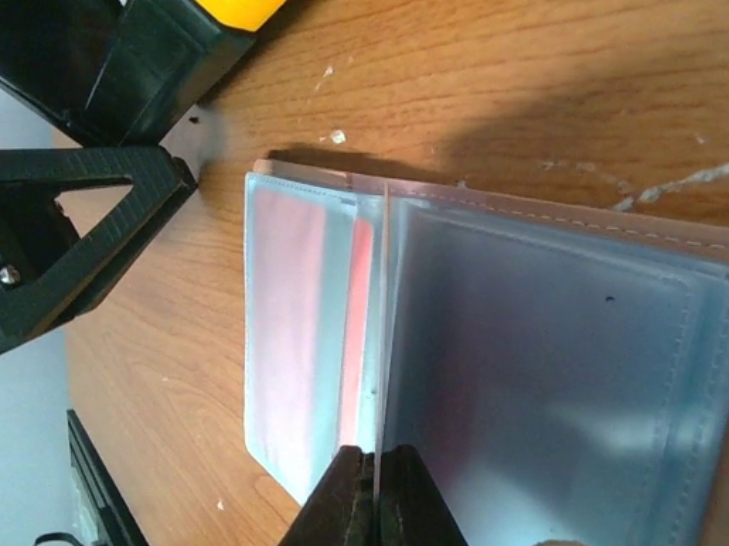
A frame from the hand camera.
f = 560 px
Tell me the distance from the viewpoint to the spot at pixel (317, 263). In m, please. That's 0.148 m.
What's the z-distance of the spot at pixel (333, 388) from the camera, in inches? 5.8 in.
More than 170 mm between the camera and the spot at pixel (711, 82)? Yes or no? no
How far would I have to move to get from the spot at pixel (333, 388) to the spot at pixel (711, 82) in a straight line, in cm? Close to 10.9 cm.
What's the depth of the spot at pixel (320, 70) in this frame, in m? I'd estimate 0.154 m.
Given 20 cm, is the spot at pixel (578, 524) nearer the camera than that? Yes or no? yes
